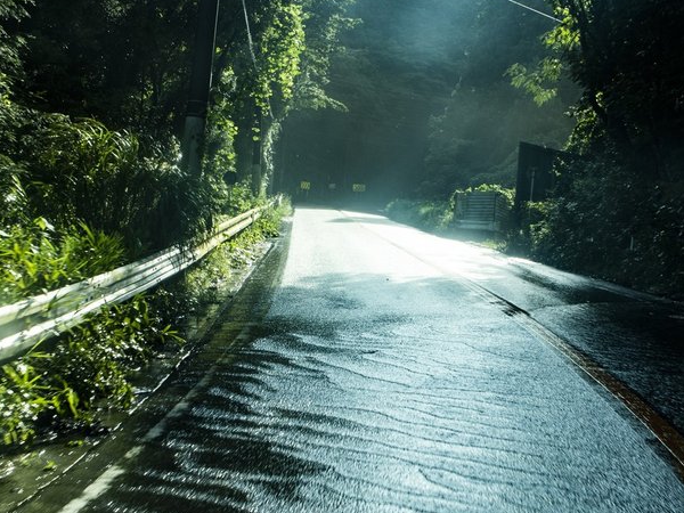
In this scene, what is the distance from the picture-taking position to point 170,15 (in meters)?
18.5

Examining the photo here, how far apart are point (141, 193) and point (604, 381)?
5222 mm

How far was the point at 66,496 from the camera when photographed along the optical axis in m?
3.07

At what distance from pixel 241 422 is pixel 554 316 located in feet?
18.5

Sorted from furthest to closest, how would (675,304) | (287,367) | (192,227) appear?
(675,304) → (192,227) → (287,367)

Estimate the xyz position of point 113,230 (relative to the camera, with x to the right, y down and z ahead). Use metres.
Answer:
(-2.58, -0.29, 7.66)

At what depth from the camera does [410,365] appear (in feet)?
19.1

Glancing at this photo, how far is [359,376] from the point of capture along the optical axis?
213 inches

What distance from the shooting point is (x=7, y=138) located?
758 centimetres

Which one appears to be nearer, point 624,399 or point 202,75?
point 624,399

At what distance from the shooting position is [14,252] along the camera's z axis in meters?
5.09

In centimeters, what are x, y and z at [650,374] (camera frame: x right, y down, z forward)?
(250, 96, 573)

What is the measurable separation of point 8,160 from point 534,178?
23956mm

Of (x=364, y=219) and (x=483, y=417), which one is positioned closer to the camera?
(x=483, y=417)

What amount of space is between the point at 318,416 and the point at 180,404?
961 millimetres

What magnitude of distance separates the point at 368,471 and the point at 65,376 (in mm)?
2220

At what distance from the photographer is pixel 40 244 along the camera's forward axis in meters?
5.94

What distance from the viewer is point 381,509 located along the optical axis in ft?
9.92

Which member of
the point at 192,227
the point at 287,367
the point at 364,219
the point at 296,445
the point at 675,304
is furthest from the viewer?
the point at 364,219

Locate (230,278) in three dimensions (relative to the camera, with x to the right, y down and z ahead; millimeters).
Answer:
(-1858, 372, 11442)

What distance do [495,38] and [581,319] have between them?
163 ft

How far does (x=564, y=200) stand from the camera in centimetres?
2207

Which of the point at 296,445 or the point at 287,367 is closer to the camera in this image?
the point at 296,445
